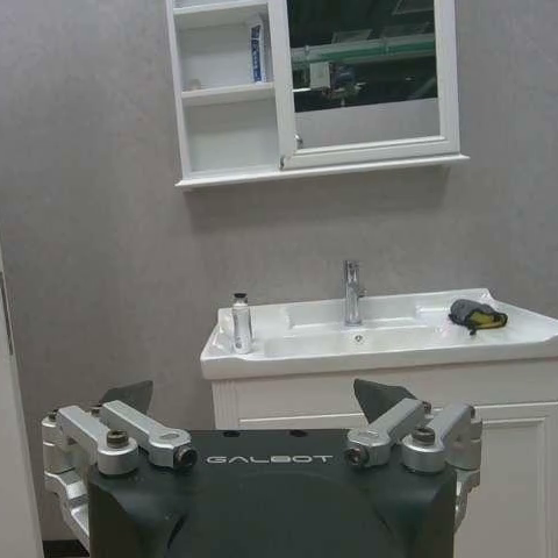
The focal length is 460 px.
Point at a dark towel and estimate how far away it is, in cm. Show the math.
Position in the image: (476, 315)
Edges: (450, 310), (503, 326)
Apparent span = sqrt((503 - 450)^2 + (326 - 310)^2) = 55 px
True span ≈ 14.0 cm
Depth = focal length * true span / apparent span = 460 * 14.0 / 55 = 117.1 cm
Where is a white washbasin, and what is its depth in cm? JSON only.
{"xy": [403, 337], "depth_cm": 124.7}
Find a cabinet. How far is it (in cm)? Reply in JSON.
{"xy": [230, 115], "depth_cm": 134.8}
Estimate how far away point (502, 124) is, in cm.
129.7
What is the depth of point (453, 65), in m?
1.185
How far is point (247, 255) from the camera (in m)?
1.390
